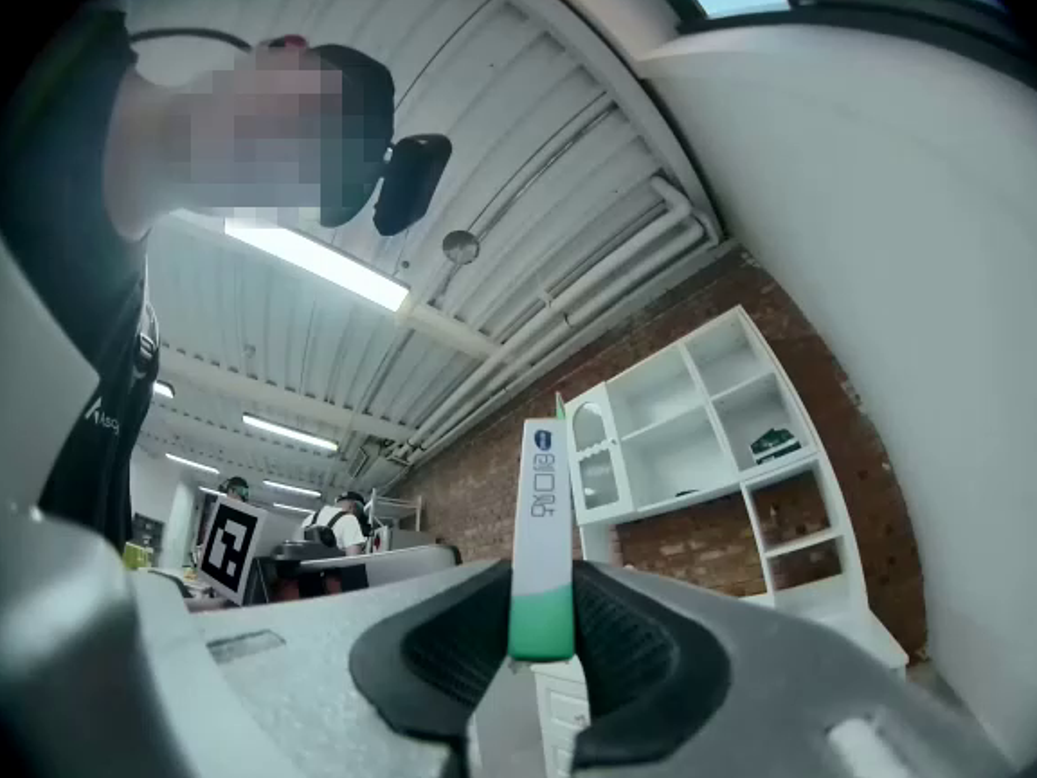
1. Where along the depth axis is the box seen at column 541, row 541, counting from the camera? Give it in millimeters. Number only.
107
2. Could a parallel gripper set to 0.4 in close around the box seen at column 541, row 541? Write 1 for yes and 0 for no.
0
